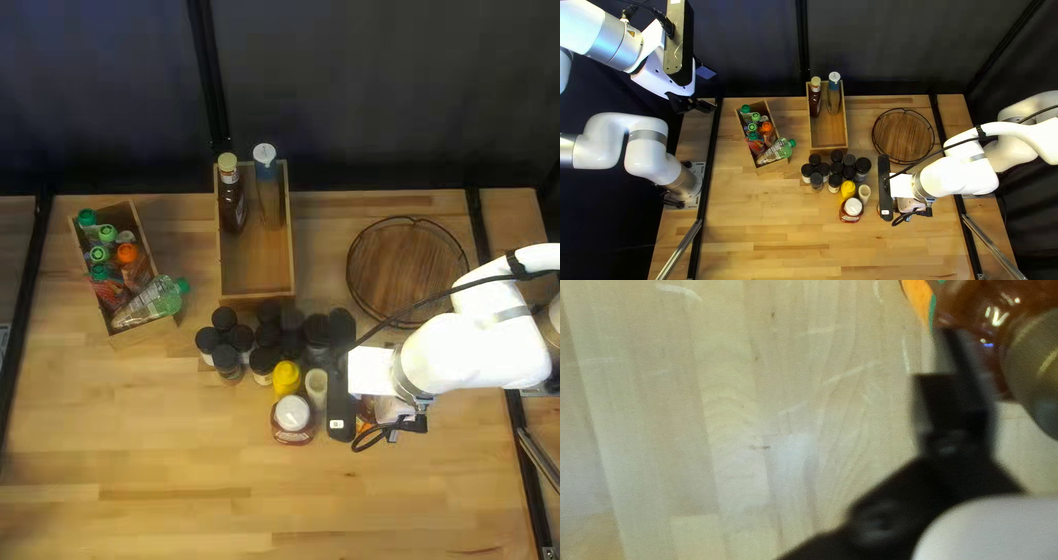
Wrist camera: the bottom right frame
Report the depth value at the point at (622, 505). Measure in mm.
334 millimeters
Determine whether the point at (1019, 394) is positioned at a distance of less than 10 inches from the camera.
yes
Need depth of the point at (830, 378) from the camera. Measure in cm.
30.1 centimeters
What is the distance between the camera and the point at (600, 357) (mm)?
296 millimeters
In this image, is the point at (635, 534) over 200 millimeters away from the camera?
yes
